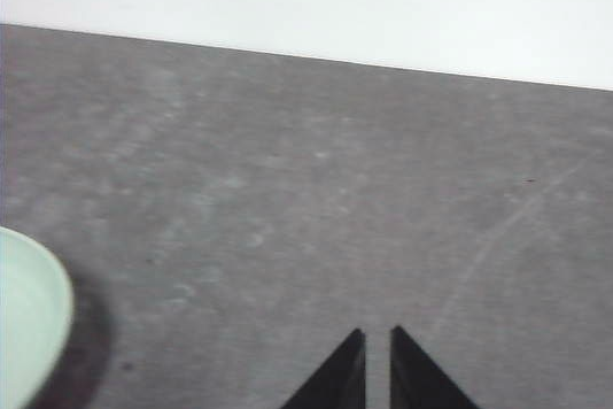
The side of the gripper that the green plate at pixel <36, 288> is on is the left.
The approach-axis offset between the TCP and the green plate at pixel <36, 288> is 13.3 cm.
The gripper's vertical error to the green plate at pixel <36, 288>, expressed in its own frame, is 5.7 cm down.
